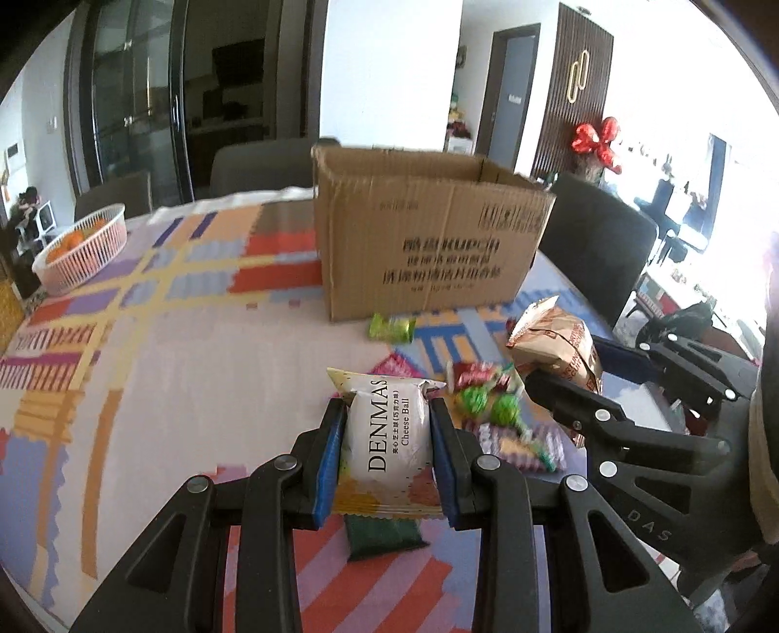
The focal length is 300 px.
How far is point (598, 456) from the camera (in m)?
0.084
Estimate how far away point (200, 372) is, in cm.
24.2
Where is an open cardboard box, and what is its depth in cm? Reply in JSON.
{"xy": [429, 233], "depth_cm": 25.2}
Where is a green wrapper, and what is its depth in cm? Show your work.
Position in the image: (392, 327)
Edges: (368, 328), (415, 331)
Span in pixels = sqrt((415 - 368)**2 + (331 - 328)**2) = 47 px
Physical span ~ 4.5 cm
Depth = focal length * physical span / span in pixels = 300 * 4.5 / 47 = 28.7 cm
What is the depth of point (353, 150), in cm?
30.4
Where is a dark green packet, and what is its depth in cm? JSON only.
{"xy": [382, 535], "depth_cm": 15.6}
